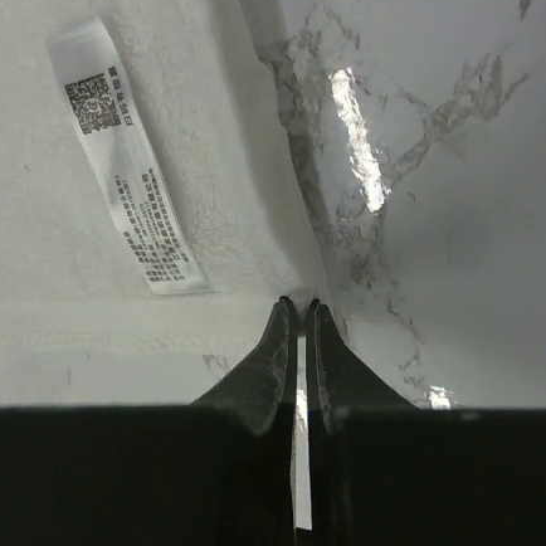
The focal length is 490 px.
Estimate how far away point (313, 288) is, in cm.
15.3
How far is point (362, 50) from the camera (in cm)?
12.1
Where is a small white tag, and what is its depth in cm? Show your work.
Position in the image: (88, 67)
Opposite edges: (73, 29), (175, 293)
Size in pixels = sqrt((175 - 73)^2 + (293 - 29)^2) = 283 px
Actual size ≈ 9.0 cm
Depth = focal length * actual size / size in pixels = 490 * 9.0 / 283 = 15.6 cm
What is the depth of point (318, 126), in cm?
13.4
